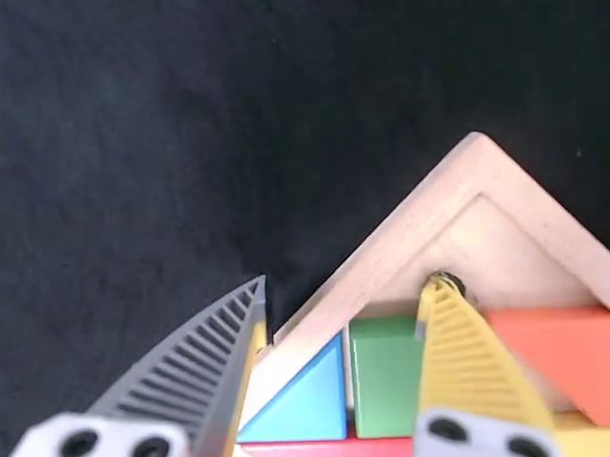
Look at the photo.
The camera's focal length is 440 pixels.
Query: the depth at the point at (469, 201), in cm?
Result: Approx. 10.5 cm.
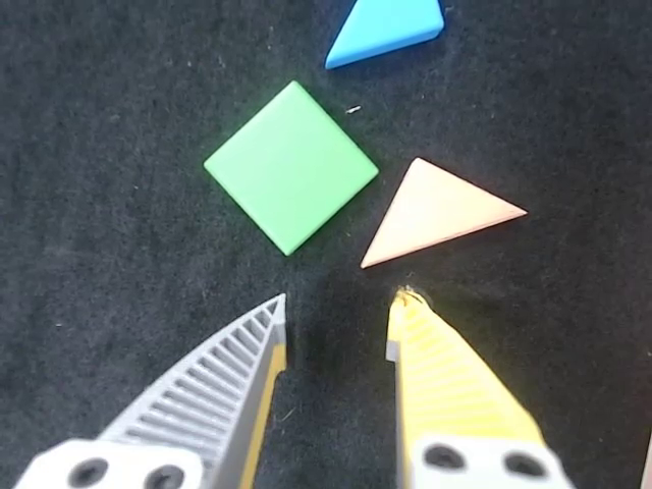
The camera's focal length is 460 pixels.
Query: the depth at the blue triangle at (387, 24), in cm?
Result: Approx. 12.9 cm.
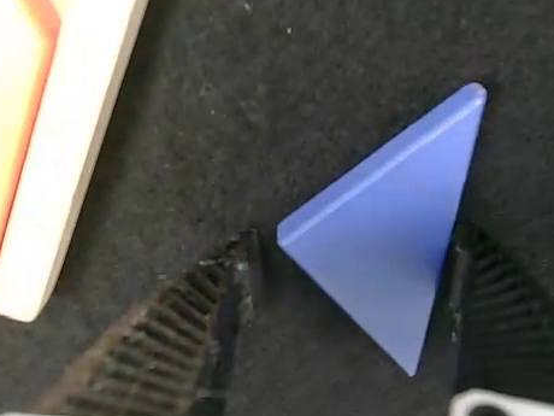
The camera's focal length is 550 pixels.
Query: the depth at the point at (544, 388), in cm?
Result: Approx. 8.3 cm.
